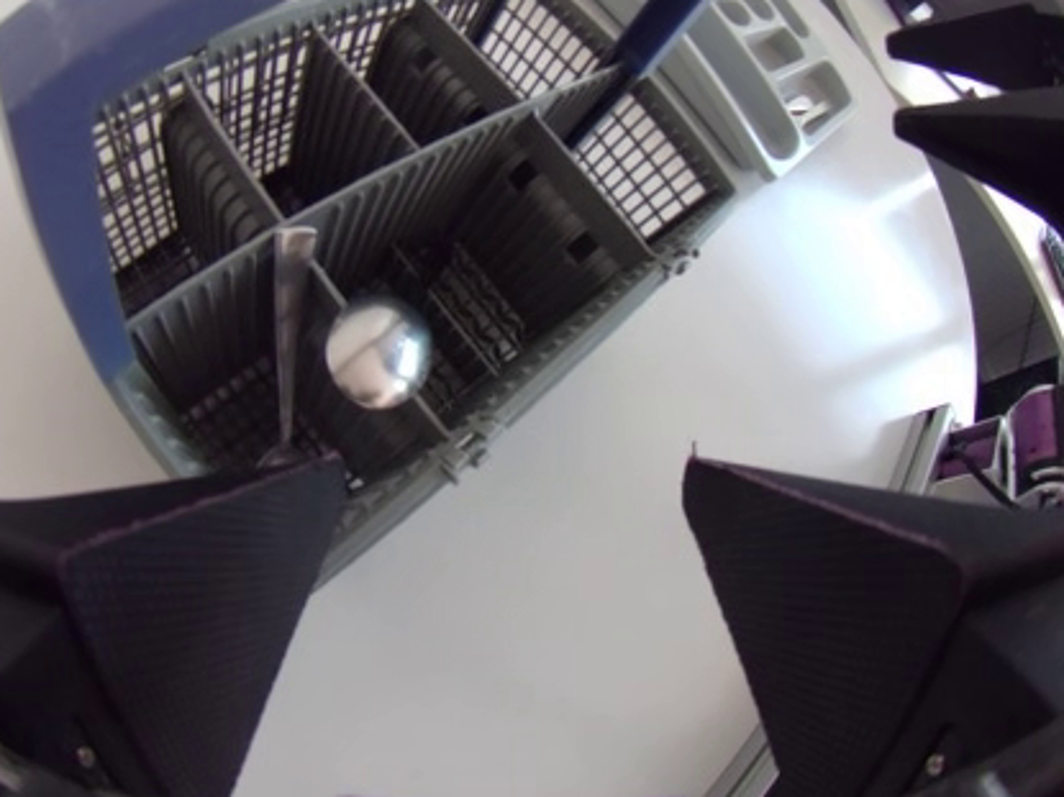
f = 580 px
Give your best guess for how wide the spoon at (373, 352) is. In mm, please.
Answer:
29 mm.
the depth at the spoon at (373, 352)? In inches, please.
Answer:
5.7 in.
